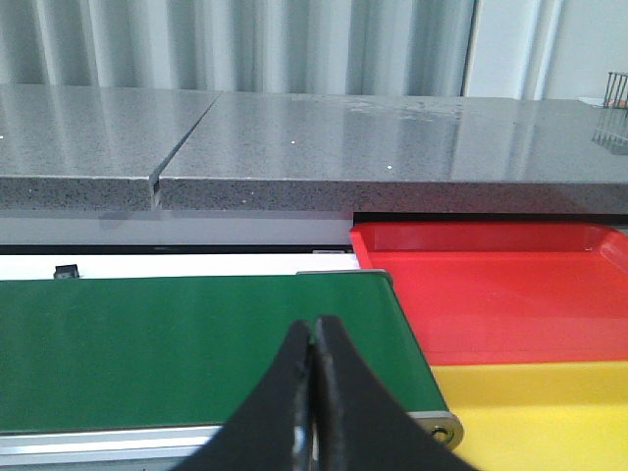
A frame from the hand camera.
<question>Say the depth of point column 624, row 211. (in metres) Just the number.</question>
<answer>0.567</answer>
<question>How far off is point column 213, row 180 from whoever took this picture, in metres? Just the number.</question>
<answer>0.520</answer>
<question>Verify: point column 571, row 76 has smaller depth from the camera than point column 554, row 293. True or false?</question>
<answer>false</answer>
